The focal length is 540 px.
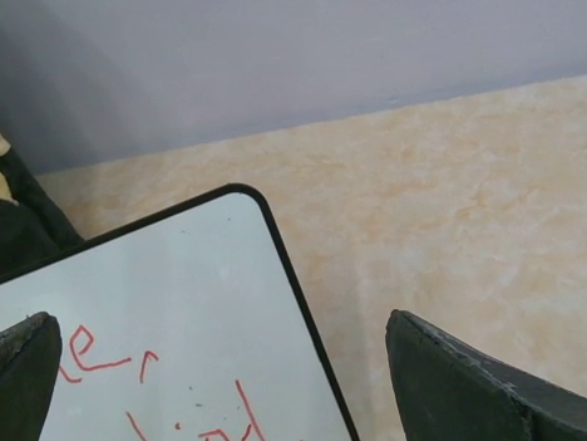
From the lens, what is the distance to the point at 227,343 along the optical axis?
34.5 centimetres

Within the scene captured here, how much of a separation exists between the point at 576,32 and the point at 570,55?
0.091ft

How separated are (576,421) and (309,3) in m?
0.566

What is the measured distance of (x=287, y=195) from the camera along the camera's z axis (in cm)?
60.4

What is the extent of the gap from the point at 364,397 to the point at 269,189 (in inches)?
10.57

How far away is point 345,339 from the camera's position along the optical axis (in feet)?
1.542

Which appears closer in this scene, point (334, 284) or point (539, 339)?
point (539, 339)

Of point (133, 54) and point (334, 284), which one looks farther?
point (133, 54)

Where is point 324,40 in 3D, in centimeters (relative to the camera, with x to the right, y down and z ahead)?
(3.2, -19.8, 61.5)

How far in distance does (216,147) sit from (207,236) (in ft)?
1.224

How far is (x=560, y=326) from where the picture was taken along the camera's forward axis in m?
0.441

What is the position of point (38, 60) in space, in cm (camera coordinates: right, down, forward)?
(-30.6, -19.1, 63.0)

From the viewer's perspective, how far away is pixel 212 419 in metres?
0.354

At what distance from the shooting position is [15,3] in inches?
22.81

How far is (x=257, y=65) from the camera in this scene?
637mm

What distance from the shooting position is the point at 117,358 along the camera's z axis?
0.341 meters

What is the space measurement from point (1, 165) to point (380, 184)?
39.2 centimetres

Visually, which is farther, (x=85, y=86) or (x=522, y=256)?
(x=85, y=86)

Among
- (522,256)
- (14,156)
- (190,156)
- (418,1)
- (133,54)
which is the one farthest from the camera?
(190,156)

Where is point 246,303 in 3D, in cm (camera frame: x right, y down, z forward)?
(-3.0, 5.3, 34.1)

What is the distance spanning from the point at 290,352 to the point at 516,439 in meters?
0.272

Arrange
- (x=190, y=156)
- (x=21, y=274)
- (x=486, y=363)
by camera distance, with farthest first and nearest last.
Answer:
(x=190, y=156) → (x=21, y=274) → (x=486, y=363)

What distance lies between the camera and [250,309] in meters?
0.342
